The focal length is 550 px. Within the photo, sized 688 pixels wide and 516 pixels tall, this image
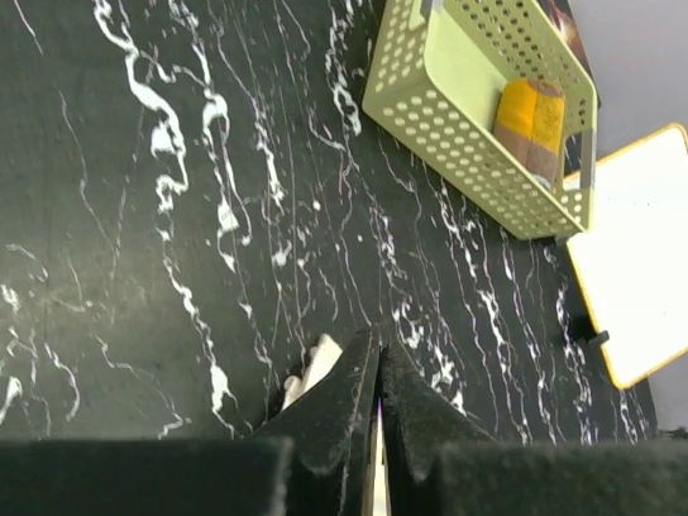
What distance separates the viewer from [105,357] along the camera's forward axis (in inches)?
12.01

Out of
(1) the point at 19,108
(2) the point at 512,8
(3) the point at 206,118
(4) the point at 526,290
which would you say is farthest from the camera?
(4) the point at 526,290

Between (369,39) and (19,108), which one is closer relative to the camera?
(19,108)

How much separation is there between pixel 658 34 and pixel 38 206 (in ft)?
2.86

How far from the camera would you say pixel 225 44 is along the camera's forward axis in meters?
0.39

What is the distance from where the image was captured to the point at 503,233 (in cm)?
60.7

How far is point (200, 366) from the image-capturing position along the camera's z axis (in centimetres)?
34.1

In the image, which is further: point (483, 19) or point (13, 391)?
point (483, 19)

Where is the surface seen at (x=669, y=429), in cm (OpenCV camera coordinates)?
(55.0, 28.9, 87.1)

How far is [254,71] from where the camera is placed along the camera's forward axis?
0.41m

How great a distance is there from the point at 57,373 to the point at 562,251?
60.4 centimetres

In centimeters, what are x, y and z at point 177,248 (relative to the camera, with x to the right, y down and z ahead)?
(-10.1, -0.6, 34.3)

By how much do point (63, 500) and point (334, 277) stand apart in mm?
393

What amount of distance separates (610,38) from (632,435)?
2.040 ft

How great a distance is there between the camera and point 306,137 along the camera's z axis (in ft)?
1.41

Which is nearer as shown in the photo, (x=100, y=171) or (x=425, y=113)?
(x=100, y=171)

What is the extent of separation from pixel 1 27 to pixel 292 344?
24.7 cm

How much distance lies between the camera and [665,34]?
79.4 centimetres

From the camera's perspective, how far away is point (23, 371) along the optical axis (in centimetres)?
27.8

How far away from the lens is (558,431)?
0.62 meters

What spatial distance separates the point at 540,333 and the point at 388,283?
263 millimetres

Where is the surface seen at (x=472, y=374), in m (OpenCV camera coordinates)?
(0.127, 0.115, 0.526)

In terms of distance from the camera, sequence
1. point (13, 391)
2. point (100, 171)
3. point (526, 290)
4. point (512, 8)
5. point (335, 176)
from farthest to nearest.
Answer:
1. point (526, 290)
2. point (512, 8)
3. point (335, 176)
4. point (100, 171)
5. point (13, 391)
